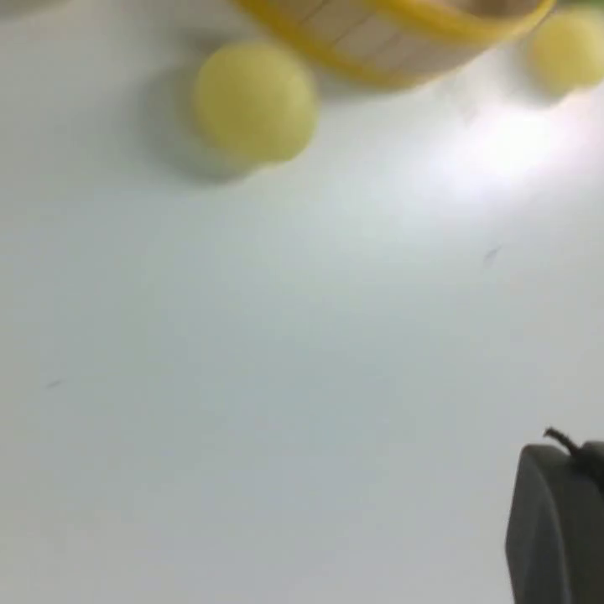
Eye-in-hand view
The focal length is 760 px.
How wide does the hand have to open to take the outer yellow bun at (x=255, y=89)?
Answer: Approximately 54 millimeters.
